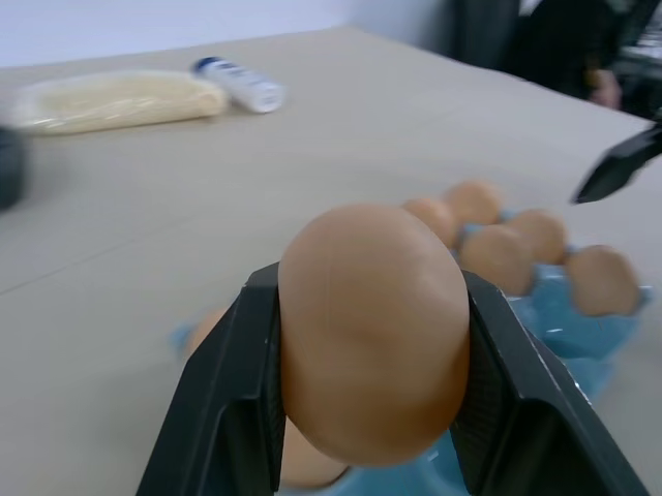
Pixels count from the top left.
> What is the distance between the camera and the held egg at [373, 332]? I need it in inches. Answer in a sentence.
Relative to the camera, the held egg at [373, 332] sits at a depth of 2.6 in.
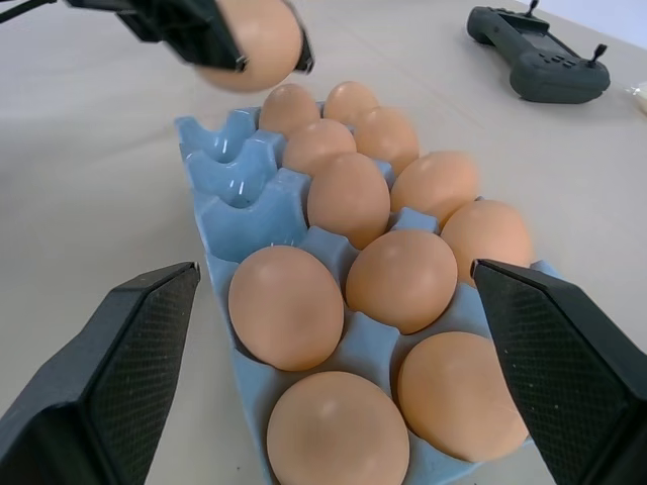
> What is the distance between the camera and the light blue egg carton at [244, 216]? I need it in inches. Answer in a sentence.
Relative to the camera, the light blue egg carton at [244, 216] sits at a depth of 7.8 in.
